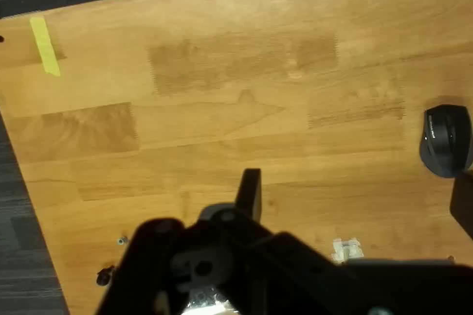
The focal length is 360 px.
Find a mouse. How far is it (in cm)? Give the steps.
Location: (446, 140)
Edge pixels: (447, 104), (447, 178)
Size in the image = 178 - 104 = 74 px
Actual size: about 10.0 cm
Distance = focal length * actual size / size in the image = 360 * 10.0 / 74 = 48.6 cm
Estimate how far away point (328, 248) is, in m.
0.572
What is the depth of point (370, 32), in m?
0.476
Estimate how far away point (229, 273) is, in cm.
11.7
